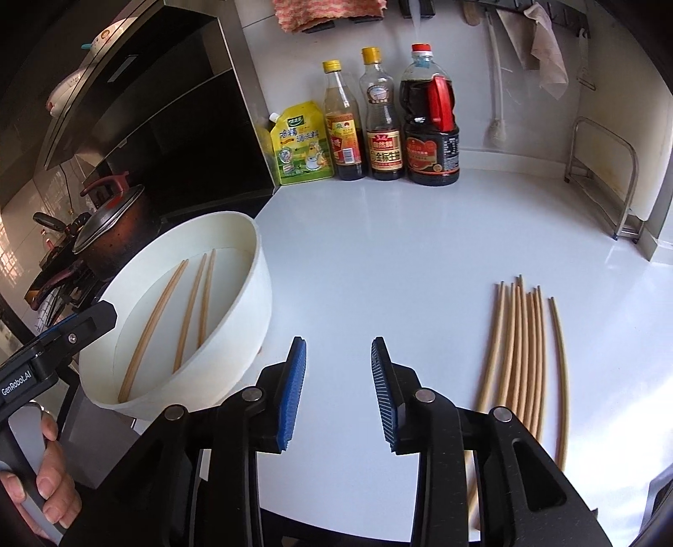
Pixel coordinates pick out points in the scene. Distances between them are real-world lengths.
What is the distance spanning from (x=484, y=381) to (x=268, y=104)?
613mm

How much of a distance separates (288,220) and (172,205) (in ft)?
1.50

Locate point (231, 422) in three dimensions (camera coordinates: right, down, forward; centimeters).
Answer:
(-3.1, 3.9, 6.3)

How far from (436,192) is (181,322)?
0.43 m

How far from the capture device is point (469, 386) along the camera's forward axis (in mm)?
185

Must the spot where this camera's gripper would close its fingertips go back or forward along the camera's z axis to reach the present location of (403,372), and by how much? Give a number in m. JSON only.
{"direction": "back", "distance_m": 0.038}

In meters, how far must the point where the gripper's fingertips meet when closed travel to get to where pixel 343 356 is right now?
0.11

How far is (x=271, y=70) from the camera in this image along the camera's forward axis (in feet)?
1.27

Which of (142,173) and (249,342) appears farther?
(142,173)

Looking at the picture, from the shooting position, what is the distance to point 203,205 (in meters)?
0.59

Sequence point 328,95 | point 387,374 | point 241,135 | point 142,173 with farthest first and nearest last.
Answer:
point 142,173 > point 241,135 > point 328,95 > point 387,374

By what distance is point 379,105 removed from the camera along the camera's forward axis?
359 millimetres

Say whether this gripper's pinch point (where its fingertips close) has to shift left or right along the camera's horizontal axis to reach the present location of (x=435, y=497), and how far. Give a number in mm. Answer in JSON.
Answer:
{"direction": "right", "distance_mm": 21}

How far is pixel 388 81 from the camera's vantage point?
1.070ft

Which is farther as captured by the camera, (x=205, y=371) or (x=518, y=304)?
(x=518, y=304)

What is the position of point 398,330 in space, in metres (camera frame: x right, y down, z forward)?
(0.058, 0.041, 0.239)

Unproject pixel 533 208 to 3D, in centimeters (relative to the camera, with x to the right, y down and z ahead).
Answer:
(32.6, -13.3, 32.7)

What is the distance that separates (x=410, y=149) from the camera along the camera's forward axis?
39.4 centimetres

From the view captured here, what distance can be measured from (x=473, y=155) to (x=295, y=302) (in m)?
0.46

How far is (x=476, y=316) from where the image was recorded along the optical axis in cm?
22.9

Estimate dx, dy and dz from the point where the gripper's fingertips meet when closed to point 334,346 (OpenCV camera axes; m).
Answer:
(-0.004, 0.019, 0.113)

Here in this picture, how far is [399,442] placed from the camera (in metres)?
0.07

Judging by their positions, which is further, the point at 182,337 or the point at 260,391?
the point at 182,337

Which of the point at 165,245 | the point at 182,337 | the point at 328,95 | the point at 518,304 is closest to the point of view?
the point at 518,304

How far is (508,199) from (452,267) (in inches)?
8.47

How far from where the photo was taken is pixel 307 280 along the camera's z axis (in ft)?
1.02

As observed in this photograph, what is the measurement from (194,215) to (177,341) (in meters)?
0.46
